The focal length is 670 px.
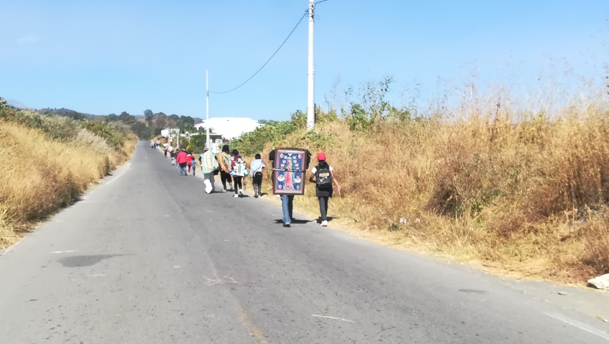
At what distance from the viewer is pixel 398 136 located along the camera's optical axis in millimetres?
19725

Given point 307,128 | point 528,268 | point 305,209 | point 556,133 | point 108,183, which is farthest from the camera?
point 108,183

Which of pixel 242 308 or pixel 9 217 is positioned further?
pixel 9 217

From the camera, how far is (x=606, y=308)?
7281 millimetres

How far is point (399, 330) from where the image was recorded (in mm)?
6220

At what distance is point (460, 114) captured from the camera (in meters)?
15.2

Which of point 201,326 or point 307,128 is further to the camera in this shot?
point 307,128

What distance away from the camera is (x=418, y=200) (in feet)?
47.6

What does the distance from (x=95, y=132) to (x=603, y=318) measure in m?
72.9

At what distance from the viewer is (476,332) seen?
20.3 feet

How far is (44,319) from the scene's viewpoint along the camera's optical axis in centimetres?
658

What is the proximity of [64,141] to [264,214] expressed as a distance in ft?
90.5

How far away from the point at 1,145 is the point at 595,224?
1737 centimetres

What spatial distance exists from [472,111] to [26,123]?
1057 inches

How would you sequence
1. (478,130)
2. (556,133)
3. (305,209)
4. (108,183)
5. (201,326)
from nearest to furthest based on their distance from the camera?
(201,326), (556,133), (478,130), (305,209), (108,183)

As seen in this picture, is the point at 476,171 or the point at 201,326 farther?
the point at 476,171

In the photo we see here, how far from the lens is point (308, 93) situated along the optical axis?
2533 cm

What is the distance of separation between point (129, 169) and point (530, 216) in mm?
41920

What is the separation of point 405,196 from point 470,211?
2.44m

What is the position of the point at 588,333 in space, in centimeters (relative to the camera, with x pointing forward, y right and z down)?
(623, 261, 149)

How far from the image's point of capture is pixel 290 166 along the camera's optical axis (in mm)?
15575

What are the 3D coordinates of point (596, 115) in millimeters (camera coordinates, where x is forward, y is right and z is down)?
(10861, 4642, -890)

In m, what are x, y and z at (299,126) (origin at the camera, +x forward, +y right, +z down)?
(31.79, -0.25, -2.13)
